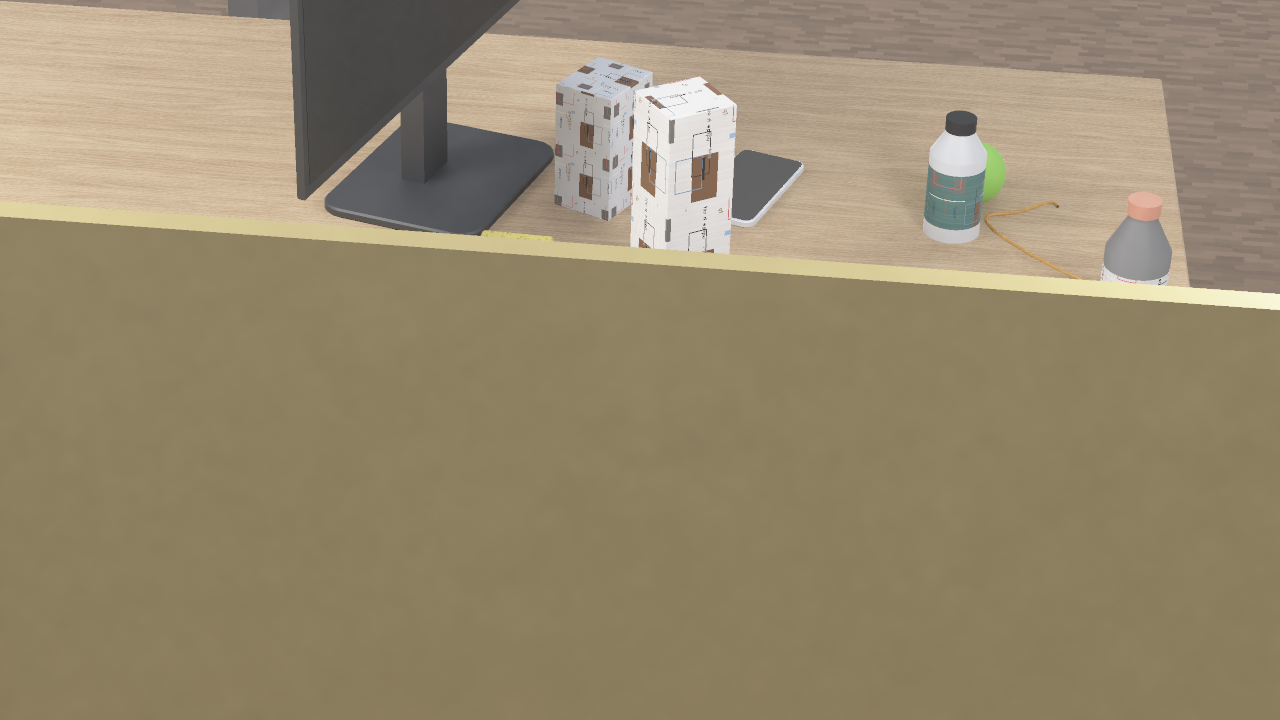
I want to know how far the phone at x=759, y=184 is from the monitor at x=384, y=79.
0.42 meters

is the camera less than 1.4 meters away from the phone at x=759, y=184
No

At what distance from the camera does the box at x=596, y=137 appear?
2.70 meters

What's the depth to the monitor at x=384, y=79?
2.60 meters

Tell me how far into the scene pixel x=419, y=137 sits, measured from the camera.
2.75 meters

